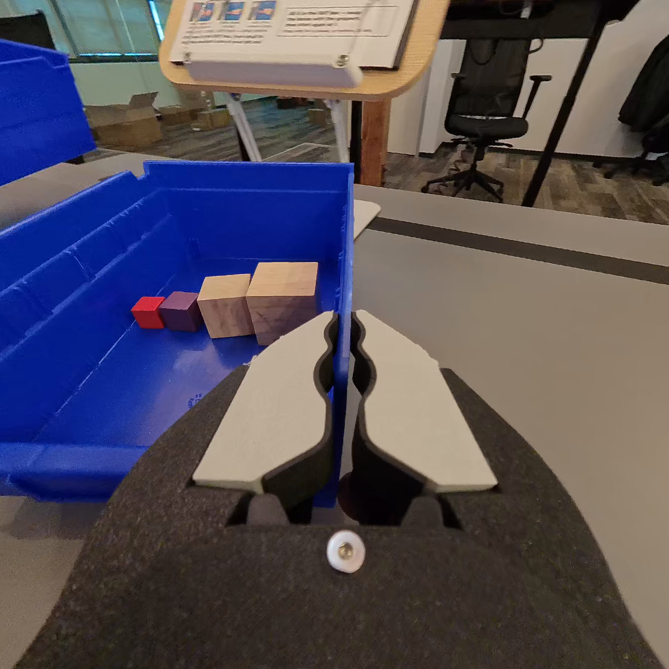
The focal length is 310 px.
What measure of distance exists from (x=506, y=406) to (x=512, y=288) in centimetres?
16.2

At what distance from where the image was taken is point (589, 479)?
0.17m

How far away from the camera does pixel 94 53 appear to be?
4.51 metres

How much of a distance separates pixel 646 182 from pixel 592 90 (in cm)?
109.0

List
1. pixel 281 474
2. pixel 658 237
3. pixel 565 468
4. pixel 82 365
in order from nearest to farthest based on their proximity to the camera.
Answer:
pixel 281 474 → pixel 565 468 → pixel 82 365 → pixel 658 237

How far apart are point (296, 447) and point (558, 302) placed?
1.096ft

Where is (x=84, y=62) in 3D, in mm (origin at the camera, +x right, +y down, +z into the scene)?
(-3360, -3652, 4303)

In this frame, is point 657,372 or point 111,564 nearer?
point 111,564

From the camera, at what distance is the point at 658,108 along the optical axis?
2.57 metres

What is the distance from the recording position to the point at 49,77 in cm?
37.4

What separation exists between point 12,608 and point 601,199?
3.68 m

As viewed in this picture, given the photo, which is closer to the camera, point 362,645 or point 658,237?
point 362,645

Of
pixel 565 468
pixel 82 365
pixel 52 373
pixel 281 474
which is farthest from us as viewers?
pixel 82 365

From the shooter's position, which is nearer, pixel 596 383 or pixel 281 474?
pixel 281 474

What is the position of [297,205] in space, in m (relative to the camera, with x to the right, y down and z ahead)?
(-0.039, -0.137, 0.329)

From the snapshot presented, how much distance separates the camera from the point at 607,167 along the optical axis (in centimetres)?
326.3

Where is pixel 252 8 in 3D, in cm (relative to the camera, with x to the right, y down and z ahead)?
(-9.4, -37.0, 35.9)

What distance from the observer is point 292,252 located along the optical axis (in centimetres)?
36.2

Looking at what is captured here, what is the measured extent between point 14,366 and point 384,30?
0.42 metres

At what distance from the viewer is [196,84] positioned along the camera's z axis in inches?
14.93

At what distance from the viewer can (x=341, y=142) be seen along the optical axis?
386 millimetres

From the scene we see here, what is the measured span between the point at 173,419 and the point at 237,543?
18.5cm

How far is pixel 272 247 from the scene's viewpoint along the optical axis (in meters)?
0.36
